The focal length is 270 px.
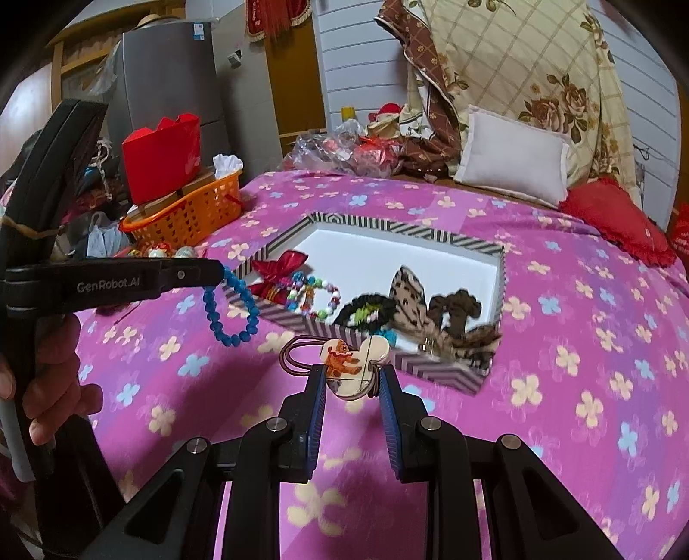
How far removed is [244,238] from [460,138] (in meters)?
0.851

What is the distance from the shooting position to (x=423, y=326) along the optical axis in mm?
254

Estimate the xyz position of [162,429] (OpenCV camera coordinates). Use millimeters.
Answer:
(-191, 128, 205)

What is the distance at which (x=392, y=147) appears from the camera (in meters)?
0.853

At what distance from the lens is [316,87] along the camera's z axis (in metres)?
0.995

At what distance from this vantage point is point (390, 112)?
89.1 centimetres

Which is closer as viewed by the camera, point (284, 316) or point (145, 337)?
point (284, 316)

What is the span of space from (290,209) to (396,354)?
1.624 feet

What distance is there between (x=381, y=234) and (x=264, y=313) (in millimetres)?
228

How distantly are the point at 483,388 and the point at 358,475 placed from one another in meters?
0.136

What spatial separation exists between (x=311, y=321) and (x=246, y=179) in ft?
5.686

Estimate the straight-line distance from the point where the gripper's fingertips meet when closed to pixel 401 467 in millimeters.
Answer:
69

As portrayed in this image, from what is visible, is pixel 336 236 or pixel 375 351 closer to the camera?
pixel 375 351

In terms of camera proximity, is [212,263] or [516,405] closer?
[212,263]

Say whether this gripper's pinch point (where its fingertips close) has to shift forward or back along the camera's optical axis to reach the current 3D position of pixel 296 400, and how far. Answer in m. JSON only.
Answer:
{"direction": "back", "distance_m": 0.039}

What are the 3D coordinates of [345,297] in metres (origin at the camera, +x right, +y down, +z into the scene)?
(-0.002, -0.011, 0.328)

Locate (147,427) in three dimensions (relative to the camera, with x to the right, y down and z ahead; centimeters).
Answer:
(-21.5, 13.2, 20.5)

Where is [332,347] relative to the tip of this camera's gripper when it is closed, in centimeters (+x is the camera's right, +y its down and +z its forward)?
(-0.8, -1.5, 0.4)

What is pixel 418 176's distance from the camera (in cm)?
83.5

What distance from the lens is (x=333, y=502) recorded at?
0.158m

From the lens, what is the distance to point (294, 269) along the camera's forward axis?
35.3cm

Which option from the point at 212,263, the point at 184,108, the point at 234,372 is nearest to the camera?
the point at 212,263

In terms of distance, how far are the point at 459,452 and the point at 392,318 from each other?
209 mm

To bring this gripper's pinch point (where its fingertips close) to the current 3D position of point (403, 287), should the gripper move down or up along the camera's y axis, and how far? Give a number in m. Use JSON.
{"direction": "up", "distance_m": 0.055}

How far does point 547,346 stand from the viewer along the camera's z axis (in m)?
0.234

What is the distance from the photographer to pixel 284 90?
1.063 m

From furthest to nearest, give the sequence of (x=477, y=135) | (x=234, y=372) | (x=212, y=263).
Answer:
1. (x=477, y=135)
2. (x=234, y=372)
3. (x=212, y=263)
